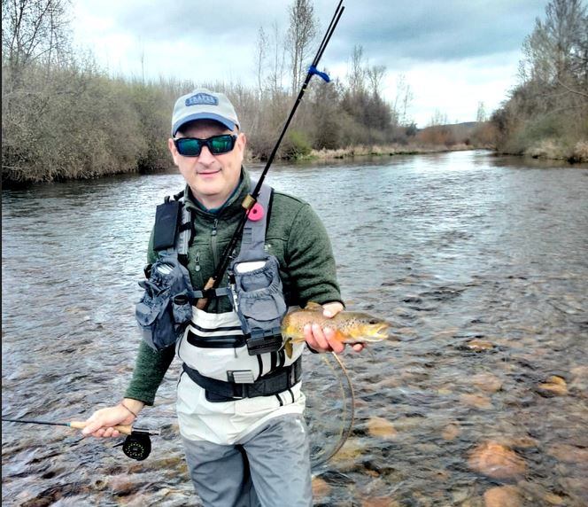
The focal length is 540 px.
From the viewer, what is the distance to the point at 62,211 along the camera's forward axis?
16344 millimetres

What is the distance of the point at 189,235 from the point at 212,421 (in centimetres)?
83

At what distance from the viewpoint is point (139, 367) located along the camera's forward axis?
2.67 m

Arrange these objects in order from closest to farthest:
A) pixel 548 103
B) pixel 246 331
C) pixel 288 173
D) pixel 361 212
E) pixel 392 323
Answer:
pixel 246 331 < pixel 392 323 < pixel 361 212 < pixel 288 173 < pixel 548 103

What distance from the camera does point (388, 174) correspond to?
30.6 metres

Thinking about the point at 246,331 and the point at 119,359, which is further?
the point at 119,359

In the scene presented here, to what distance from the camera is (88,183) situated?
27.2 metres

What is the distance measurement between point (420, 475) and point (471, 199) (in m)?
15.1

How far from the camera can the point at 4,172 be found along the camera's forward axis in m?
25.5

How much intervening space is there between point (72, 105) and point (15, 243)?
20.5 metres

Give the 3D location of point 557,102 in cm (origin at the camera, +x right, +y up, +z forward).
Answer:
(2104, 1206, 4331)

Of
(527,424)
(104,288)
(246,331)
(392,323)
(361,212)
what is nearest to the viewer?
(246,331)

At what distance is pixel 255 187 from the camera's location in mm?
2473

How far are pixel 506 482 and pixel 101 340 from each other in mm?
4250

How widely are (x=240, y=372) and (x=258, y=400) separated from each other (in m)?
0.15

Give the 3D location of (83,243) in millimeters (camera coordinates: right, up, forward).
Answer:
(-4406, 213, 11359)

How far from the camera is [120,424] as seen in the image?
2.61 m

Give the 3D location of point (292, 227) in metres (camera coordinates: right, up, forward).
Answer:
(-0.01, 0.12, 2.41)

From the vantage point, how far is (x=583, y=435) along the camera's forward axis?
369 cm

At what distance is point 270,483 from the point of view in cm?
218

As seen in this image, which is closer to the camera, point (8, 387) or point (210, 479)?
point (210, 479)

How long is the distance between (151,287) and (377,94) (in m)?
80.6
